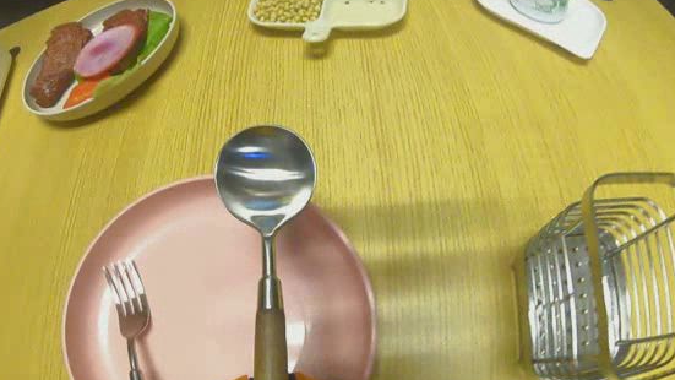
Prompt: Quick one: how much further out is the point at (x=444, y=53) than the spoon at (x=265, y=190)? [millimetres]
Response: 176

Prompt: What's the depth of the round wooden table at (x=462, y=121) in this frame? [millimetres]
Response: 297

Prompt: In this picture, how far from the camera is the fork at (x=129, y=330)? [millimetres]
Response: 218

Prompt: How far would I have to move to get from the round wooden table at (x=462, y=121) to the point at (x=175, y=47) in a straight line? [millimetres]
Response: 302

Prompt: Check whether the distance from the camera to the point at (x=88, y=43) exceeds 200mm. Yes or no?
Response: yes

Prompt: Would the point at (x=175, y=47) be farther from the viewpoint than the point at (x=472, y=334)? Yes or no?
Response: yes

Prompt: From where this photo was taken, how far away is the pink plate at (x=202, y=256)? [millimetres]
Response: 247

